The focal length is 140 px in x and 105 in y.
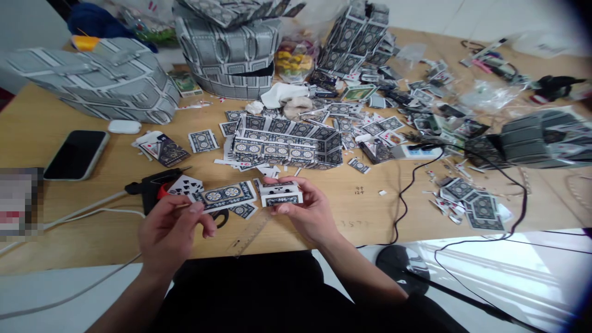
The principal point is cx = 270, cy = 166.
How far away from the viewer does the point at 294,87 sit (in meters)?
0.419

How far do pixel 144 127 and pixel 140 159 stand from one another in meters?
0.111

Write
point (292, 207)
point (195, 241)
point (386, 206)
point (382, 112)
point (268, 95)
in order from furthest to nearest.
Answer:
point (382, 112) → point (268, 95) → point (386, 206) → point (195, 241) → point (292, 207)

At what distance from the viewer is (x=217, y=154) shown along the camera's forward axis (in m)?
0.357

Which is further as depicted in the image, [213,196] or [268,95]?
[268,95]

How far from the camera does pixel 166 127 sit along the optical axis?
36.7 centimetres

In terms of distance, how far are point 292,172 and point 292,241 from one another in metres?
0.194

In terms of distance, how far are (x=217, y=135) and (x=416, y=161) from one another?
586mm

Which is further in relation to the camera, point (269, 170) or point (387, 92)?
point (387, 92)

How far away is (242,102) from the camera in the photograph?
43.7cm

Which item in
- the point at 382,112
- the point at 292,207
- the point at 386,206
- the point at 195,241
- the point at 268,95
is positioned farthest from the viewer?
the point at 382,112

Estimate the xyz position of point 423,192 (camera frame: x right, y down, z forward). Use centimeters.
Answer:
(42.0, 9.6, 39.7)

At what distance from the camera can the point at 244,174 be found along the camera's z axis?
34.4 cm

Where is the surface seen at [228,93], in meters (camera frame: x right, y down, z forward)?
(-0.117, -0.270, 0.409)

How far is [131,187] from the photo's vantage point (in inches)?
11.30

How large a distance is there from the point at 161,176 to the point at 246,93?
0.354 metres

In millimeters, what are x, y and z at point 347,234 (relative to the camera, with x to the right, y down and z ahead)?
(171, 203, 321)

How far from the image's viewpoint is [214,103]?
0.415 metres

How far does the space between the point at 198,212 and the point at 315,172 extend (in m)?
0.288

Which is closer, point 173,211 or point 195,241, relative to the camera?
point 173,211

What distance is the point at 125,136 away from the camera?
0.340m

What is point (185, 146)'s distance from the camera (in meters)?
0.351

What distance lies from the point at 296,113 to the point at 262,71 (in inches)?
9.21
